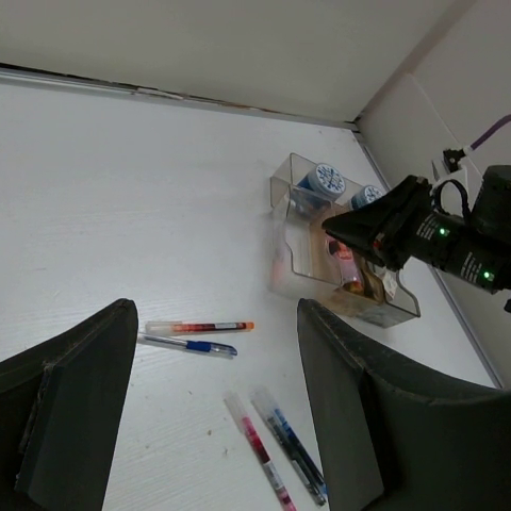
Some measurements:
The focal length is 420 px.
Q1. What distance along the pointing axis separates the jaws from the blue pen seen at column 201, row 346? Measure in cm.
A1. 14.7 centimeters

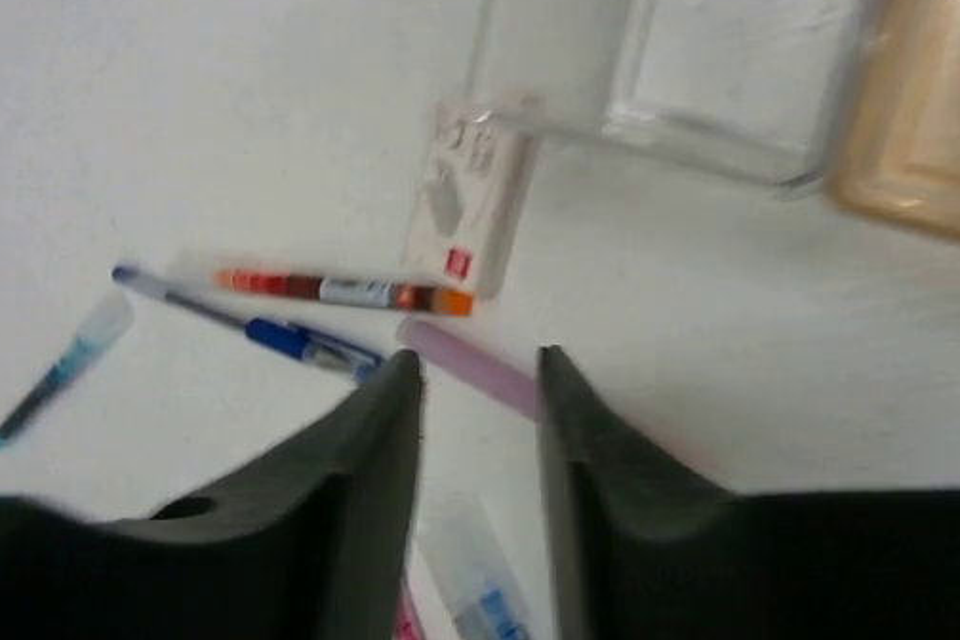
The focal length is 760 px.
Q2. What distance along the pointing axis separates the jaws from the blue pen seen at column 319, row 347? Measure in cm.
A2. 7.4 centimeters

